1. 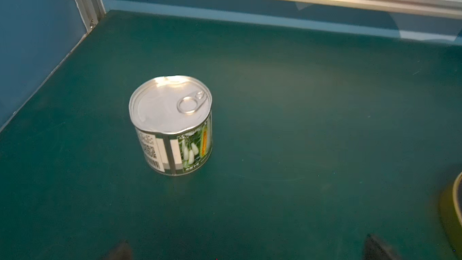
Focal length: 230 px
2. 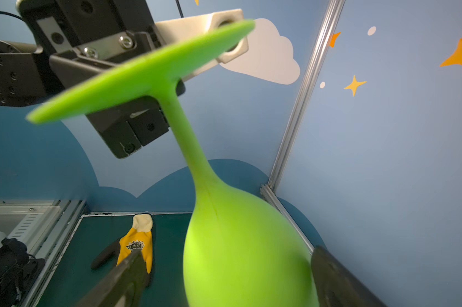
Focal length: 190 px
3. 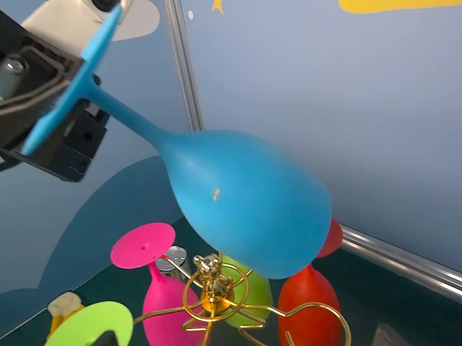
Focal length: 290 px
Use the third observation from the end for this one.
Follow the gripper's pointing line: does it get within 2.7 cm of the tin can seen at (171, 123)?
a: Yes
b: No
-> b
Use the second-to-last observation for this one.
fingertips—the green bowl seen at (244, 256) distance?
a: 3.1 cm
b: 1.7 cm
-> b
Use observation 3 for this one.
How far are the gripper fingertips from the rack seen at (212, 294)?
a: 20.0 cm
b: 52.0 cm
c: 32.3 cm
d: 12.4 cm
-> a
